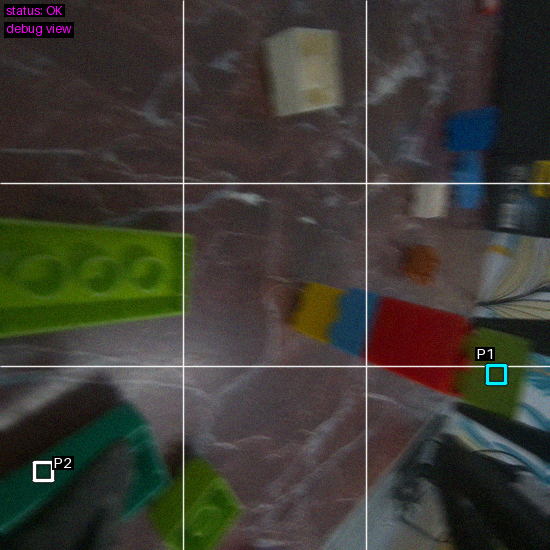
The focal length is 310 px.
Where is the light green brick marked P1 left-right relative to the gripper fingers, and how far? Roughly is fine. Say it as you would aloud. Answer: nine centimetres right
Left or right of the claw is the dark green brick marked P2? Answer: left
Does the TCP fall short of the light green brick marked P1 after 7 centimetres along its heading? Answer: no
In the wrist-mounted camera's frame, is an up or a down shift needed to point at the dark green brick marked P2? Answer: down
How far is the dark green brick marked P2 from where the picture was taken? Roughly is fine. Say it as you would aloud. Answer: ten centimetres
